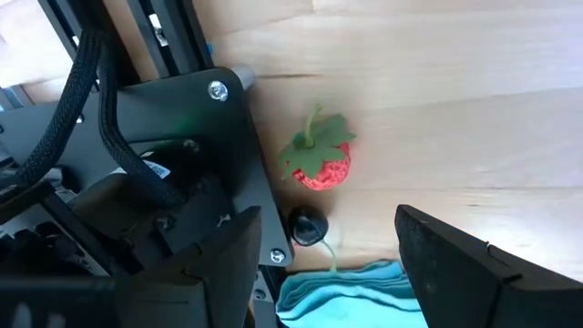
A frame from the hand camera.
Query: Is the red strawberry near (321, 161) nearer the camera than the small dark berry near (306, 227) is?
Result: yes
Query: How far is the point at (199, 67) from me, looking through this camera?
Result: Close to 15 cm.
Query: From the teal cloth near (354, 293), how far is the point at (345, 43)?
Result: I get 16 cm.
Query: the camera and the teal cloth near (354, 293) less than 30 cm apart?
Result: yes
